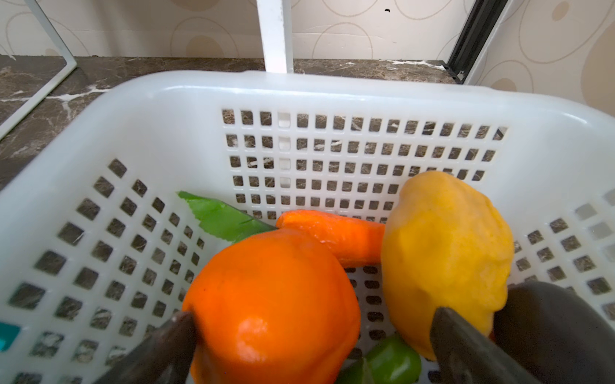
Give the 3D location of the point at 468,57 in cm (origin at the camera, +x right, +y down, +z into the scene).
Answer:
(27.0, -21.1, 39.4)

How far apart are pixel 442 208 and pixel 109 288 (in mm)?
148

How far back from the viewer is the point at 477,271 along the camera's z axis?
0.101m

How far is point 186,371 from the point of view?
9.2cm

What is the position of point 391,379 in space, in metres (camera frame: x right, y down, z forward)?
(0.041, 0.086, 0.123)

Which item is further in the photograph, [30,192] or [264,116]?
[264,116]

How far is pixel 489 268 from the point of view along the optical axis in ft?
0.334

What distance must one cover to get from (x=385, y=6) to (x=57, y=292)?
0.448 metres

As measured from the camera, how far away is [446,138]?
0.140 metres

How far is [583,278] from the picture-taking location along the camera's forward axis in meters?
0.122

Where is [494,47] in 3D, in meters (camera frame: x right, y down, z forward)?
(0.290, -0.210, 0.363)

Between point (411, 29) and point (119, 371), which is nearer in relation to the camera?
point (119, 371)

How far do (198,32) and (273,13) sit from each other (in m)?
0.328

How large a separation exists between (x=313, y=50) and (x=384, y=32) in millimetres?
117

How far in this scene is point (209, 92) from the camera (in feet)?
0.409

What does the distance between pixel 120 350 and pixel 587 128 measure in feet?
0.820

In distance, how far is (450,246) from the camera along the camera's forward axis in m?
0.100

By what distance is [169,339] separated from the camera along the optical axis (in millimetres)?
81

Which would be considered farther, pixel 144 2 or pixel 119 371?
pixel 144 2

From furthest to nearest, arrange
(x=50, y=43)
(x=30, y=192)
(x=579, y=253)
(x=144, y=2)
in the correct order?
(x=50, y=43)
(x=144, y=2)
(x=579, y=253)
(x=30, y=192)

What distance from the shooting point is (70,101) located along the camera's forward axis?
0.938 feet

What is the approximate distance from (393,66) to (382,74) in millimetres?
35

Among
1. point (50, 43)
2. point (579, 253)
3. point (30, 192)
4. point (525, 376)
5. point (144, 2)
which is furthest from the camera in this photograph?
point (50, 43)
